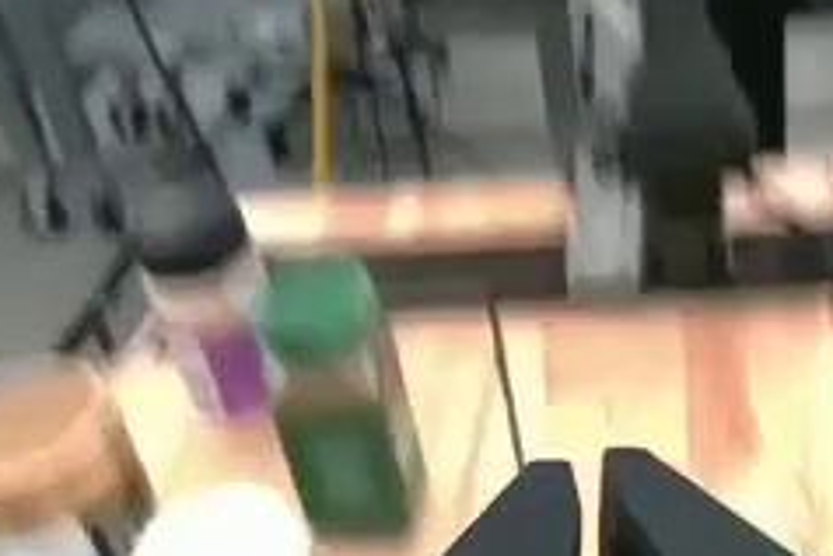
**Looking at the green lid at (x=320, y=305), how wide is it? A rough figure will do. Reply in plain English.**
The width across the green lid at (x=320, y=305) works out to 39 mm.

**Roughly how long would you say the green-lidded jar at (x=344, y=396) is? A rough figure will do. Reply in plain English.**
The maximum extent of the green-lidded jar at (x=344, y=396) is roughly 106 mm.

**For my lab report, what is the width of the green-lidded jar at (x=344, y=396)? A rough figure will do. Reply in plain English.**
The breadth of the green-lidded jar at (x=344, y=396) is about 46 mm.

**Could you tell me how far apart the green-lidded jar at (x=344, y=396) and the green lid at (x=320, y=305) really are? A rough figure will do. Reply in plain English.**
Taking depth into account, the green-lidded jar at (x=344, y=396) and the green lid at (x=320, y=305) are 33 mm apart.

